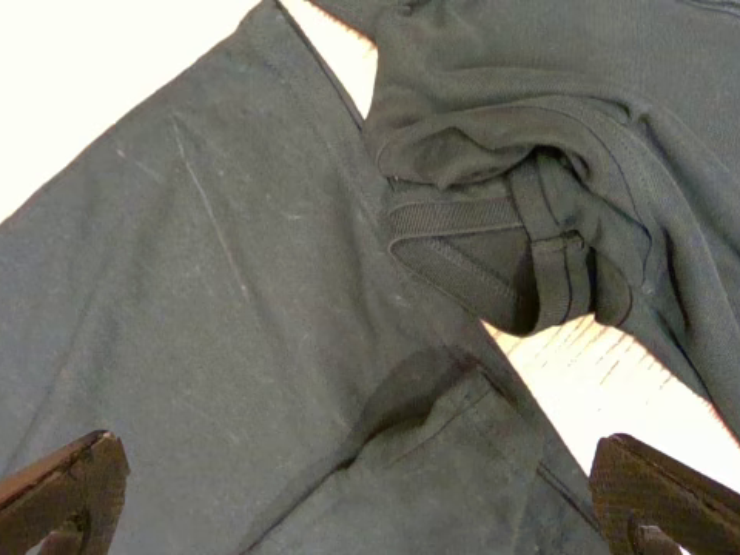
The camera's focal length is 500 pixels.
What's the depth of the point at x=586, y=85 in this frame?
21.2 centimeters, roughly.
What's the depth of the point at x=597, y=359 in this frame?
23.6 centimeters, roughly.
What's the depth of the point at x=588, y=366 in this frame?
23.7 centimeters, roughly.
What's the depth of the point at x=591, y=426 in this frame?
23.7 centimeters, roughly.
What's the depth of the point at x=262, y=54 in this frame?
25.0 centimeters, roughly.
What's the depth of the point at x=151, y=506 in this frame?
26.0 centimeters, roughly.
